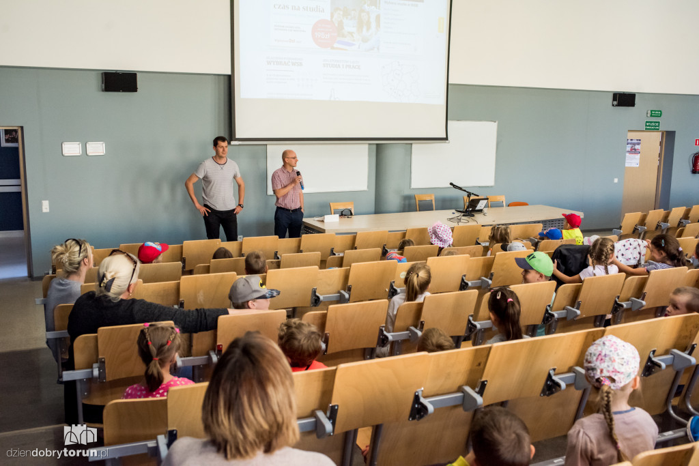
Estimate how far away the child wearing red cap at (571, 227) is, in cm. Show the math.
Edge pixels: (576, 214), (576, 244)
True span ≈ 33.9 cm
Span in the image = 244 - 214 = 30 px
Focal length ≈ 550 px
Depth = focal length · true span / span in the image = 550 · 33.9 / 30 = 621.5 cm
